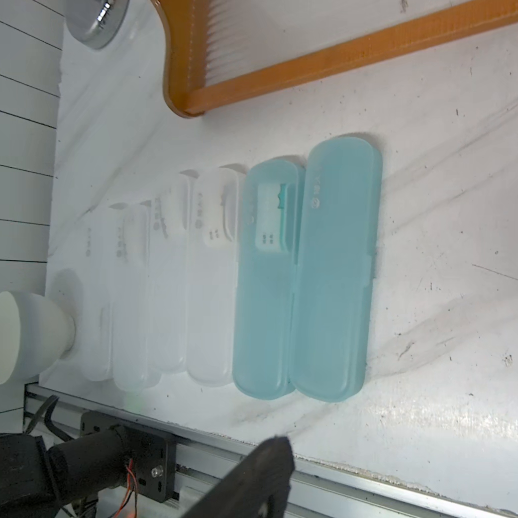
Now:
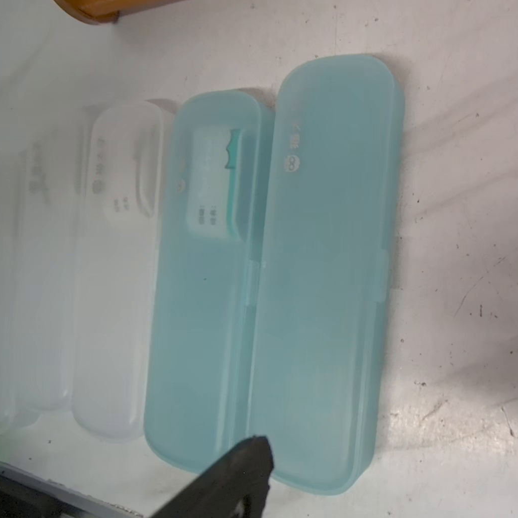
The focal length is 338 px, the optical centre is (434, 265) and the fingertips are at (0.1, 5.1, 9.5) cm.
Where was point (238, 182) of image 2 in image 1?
[286, 216]
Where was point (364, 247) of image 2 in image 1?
[359, 252]
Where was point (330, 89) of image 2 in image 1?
[337, 157]
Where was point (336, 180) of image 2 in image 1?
[342, 212]
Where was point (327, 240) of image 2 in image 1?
[337, 250]
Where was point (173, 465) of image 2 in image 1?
[253, 397]
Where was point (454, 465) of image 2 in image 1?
[419, 382]
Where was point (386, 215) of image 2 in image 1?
[369, 233]
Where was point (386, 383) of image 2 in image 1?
[374, 335]
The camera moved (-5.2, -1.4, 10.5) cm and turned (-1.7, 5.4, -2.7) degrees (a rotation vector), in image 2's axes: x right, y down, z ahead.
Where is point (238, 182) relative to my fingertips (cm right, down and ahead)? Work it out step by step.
Same point in image 1: (286, 216)
Lens distortion: small
With the camera's turn undone = (286, 216) rotated by (1.7, -5.4, 2.7) degrees = (248, 195)
Shift in y = 195 - 182 = 13 px
Pixels from centre = 195 - 265 = -70 px
Depth = (focal length × move down - pixels from centre × move ahead) / shift = (338 × (-1.4) - (-70) × 10.5) / 13 = (-473.2 - (-735)) / 13 = 261.8 / 13 = 20.1 cm
Right of the camera ≈ -11.6 cm
Down from the camera ≈ -4.6 cm
Offset = (right, down, depth) - fingertips = (-11.6, -4.6, 20.1) - (0.1, 5.1, 9.5) = (-11.7, -9.7, 10.6) cm
Would the fingertips close on that exact spot? no
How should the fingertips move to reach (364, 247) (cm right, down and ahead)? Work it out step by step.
Same point in image 1: (359, 252)
Lens distortion: small
With the camera's turn undone = (359, 252) rotated by (1.7, -5.4, 2.7) degrees = (326, 237)
Shift in x = 326 - 364 = -38 px
Pixels from centre = 326 - 434 = -108 px
Depth = (focal length × move right - pixels from centre × move ahead) / shift = (338 × (-5.2) - (-108) × 10.5) / (-38) = (-1757.6 - (-1134)) / (-38) = -623.6 / (-38) = 16.4 cm
Right of the camera = (x - centre x) × depth / focal length = (364 - 434) × 16.4 / 338 = -3.4 cm
Down from the camera = (y - centre y) × depth / focal length = (247 - 265) × 16.4 / 338 = -0.9 cm
Offset = (right, down, depth) - fingertips = (-3.4, -0.9, 16.4) - (0.1, 5.1, 9.5) = (-3.5, -6.0, 6.9) cm
Would the fingertips close on that exact spot? no
